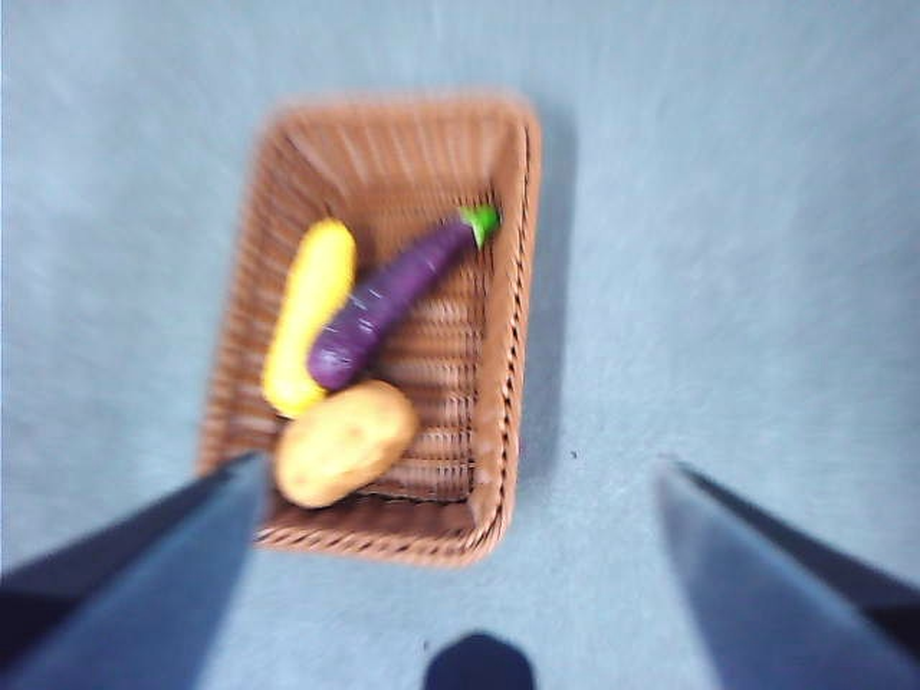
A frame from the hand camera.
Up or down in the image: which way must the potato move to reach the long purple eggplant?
up
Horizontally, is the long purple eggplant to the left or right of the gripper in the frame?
left
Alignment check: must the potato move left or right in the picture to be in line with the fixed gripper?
right
